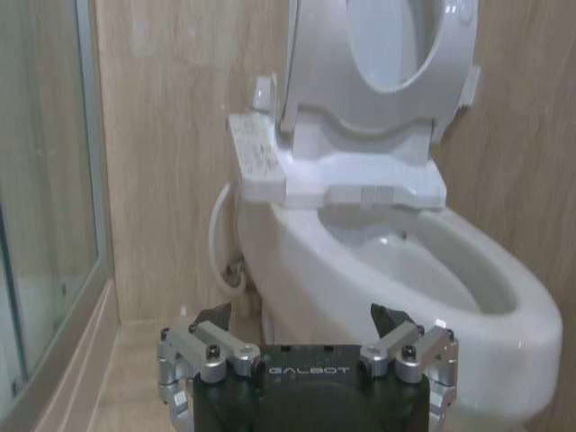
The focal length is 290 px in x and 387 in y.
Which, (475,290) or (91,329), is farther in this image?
(91,329)

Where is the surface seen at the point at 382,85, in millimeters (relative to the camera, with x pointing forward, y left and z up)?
(654, -208, 226)

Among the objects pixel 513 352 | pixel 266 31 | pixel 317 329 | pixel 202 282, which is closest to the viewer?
pixel 513 352

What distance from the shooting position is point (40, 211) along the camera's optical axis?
599 mm

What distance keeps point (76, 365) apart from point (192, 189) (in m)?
0.43

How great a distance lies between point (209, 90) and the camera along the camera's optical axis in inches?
33.31

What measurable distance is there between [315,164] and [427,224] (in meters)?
0.27

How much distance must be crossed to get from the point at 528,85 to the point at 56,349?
122.0 cm

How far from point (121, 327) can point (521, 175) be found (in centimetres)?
121.3

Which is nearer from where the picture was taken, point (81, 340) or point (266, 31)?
point (81, 340)

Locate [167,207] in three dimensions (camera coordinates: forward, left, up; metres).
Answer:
(0.879, 0.370, 0.026)

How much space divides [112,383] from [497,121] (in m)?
1.20

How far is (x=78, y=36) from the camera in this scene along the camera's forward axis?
72.7 centimetres

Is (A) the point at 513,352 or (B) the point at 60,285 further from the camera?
(B) the point at 60,285

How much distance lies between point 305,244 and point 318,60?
255mm

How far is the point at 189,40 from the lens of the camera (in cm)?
81.0

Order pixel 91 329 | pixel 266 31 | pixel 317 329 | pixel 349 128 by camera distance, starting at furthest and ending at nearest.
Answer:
pixel 266 31 > pixel 91 329 > pixel 349 128 > pixel 317 329

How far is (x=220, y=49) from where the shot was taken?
0.83 m

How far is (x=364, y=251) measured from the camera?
698 mm

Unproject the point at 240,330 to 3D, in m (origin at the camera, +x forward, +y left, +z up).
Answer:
(0.965, 0.164, -0.277)

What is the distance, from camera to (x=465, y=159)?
3.126 ft

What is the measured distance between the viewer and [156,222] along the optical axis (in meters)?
0.88

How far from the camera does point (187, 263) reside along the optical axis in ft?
3.08
